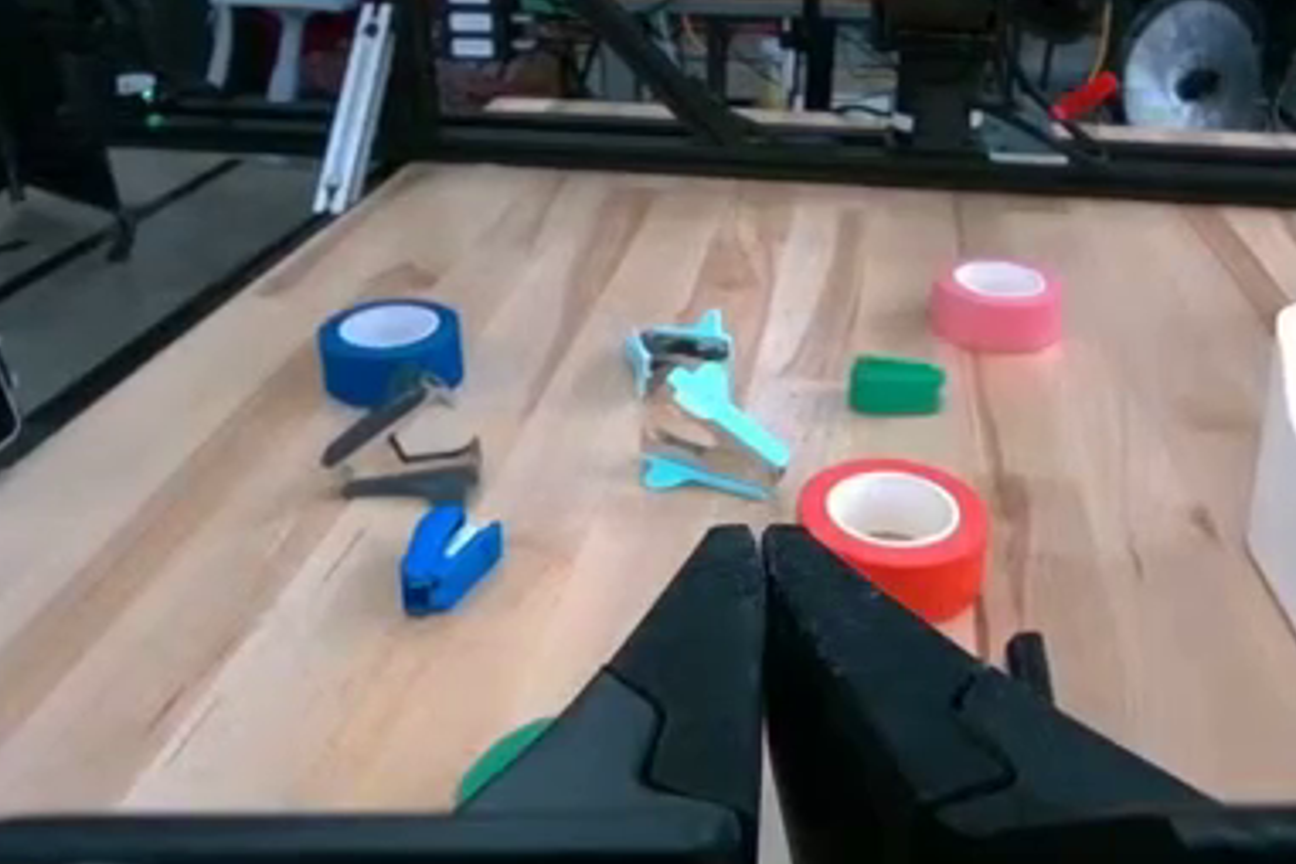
Which half of the frame is the worse place to drop a tool that must not touch the green tape at pixel column 896, row 386, left or right?
1. right
2. left
1
Within the frame, could more equal-width items be lined up side by side to the right of the green tape at pixel column 896, row 386 than to its left?
1. no
2. yes
1
